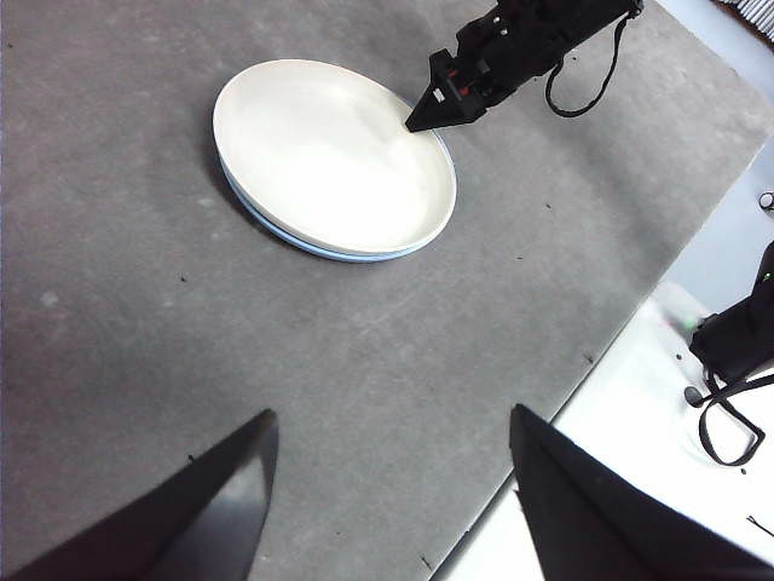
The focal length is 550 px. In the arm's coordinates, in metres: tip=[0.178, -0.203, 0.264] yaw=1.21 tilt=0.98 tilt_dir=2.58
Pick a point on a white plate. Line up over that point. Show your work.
White plate: at (328, 157)
Spot straight below the gripper: (278, 571)
Error right in the picture ≈ 0.003 m
Error up in the picture ≈ 0.317 m
Picture right, in the arm's axes = (cos(yaw), sin(yaw)) = (cos(1.21), sin(1.21)) = (0.353, 0.936)
Picture up, in the arm's axes = (-sin(yaw), cos(yaw)) = (-0.936, 0.353)
Move = error right × picture right + error up × picture up = 0.003 × (0.353, 0.936) + 0.317 × (-0.936, 0.353) = (-0.296, 0.115) m
Goal = tip + move = (0.178, -0.203) + (-0.296, 0.115) = (-0.118, -0.088) m
Length of the move = √((-0.296)² + 0.115²) = 0.318 m
Lined up before moving (within 0.02 m)? 0.318 ≥ 0.02, so no
